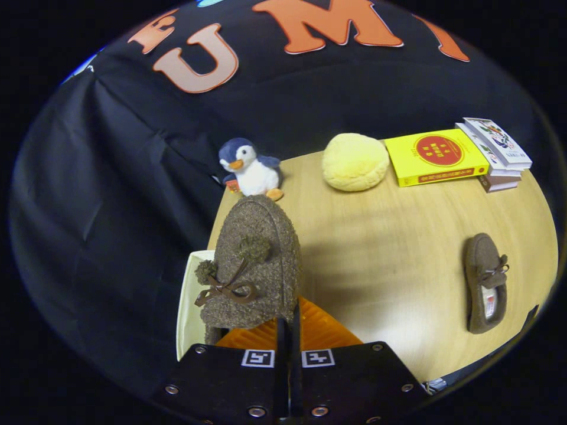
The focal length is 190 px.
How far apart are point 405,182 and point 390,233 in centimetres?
15.5

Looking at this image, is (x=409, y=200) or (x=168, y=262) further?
(x=168, y=262)

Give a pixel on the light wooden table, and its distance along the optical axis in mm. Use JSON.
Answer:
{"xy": [390, 248], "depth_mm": 349}

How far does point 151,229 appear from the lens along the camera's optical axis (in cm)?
71.2

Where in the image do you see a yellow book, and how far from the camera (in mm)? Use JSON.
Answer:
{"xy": [436, 155], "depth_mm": 363}

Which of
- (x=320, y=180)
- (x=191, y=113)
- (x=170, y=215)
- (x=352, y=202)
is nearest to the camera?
(x=352, y=202)

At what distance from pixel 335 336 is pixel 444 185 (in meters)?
0.494

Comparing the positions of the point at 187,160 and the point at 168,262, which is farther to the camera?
the point at 187,160

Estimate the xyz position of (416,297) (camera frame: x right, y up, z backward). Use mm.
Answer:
(248, -180, -265)

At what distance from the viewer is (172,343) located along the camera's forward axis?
547mm

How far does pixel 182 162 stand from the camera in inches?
33.33

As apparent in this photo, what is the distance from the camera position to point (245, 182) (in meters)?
0.538

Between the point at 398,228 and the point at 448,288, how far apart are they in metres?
0.189

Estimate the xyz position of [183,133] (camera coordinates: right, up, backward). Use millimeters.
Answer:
(-476, 436, -762)

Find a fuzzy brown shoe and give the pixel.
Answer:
(254,265)

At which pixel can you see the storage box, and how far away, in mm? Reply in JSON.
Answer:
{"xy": [188, 307], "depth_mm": 272}

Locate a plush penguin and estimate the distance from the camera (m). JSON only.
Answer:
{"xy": [250, 167], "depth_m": 0.508}

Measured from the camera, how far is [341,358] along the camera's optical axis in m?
0.057

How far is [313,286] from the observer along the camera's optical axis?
377 mm

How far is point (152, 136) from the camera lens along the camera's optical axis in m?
0.702

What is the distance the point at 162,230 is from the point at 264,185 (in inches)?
22.85

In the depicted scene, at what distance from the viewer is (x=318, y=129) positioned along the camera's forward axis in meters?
0.631
